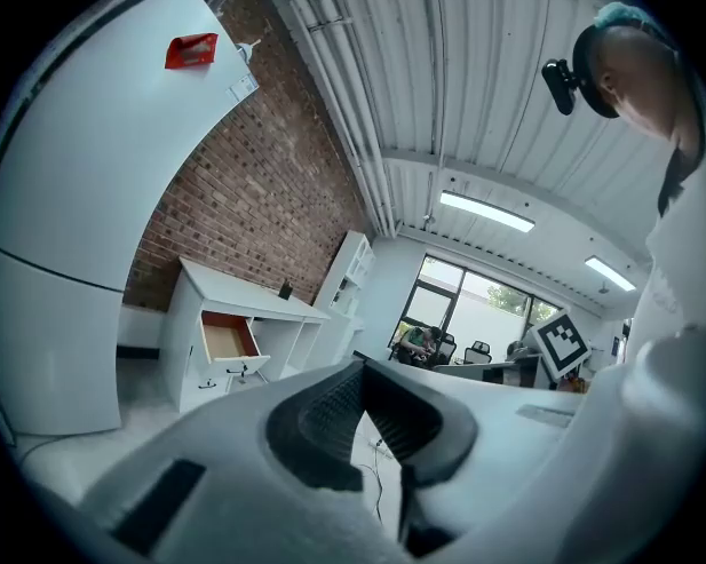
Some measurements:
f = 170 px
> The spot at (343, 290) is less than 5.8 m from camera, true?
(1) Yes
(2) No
1
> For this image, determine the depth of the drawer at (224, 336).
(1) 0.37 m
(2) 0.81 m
2
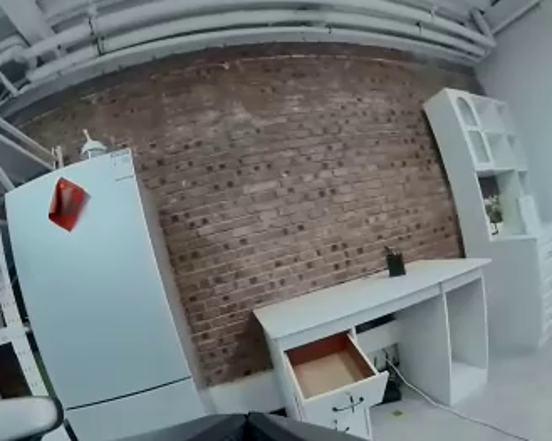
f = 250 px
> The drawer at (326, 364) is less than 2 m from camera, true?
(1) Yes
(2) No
1
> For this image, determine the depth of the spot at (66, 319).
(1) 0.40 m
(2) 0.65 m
2
